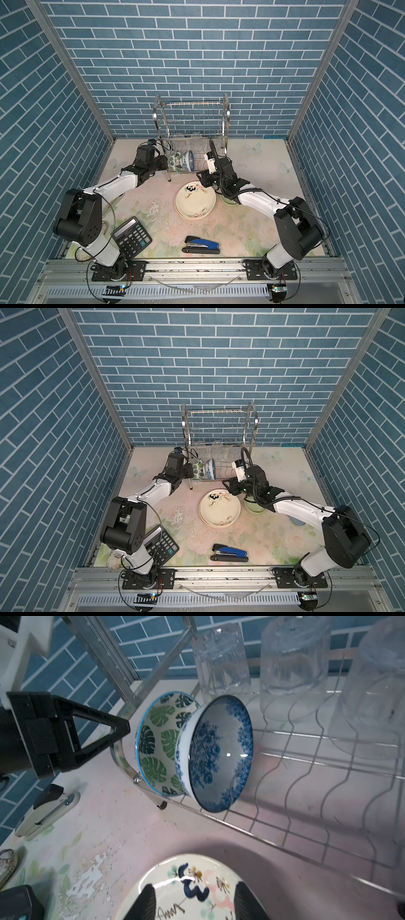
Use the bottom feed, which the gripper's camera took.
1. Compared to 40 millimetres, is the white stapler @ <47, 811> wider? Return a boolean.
true
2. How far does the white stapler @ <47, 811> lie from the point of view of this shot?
approx. 41.3 centimetres
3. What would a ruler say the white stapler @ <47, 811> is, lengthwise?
approx. 14.1 centimetres
